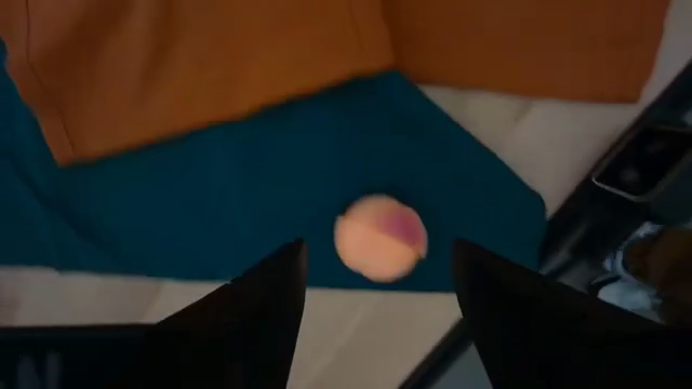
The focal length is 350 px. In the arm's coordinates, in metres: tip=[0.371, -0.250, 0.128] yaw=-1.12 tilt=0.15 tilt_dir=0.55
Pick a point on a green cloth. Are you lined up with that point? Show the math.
Green cloth: at (216, 205)
Going straight down, the gripper lands at: (367, 189)
Gap right in the image ≈ -0.106 m
Gap up in the image ≈ -0.012 m
Image right, in the arm's axes = (cos(yaw), sin(yaw)) = (cos(-1.12), sin(-1.12)) = (0.436, -0.900)
Image up, in the arm's axes = (-sin(yaw), cos(yaw)) = (0.900, 0.436)
Move = gap right × image right + gap up × image up = -0.106 × (0.436, -0.900) + (-0.012) × (0.900, 0.436) = (-0.057, 0.090) m
Target = tip + move = (0.371, -0.250) + (-0.057, 0.090) = (0.314, -0.160) m
Distance to move = √((-0.057)² + 0.090²) = 0.107 m
Lined up (within 0.02 m)? 0.107 ≥ 0.02, so no
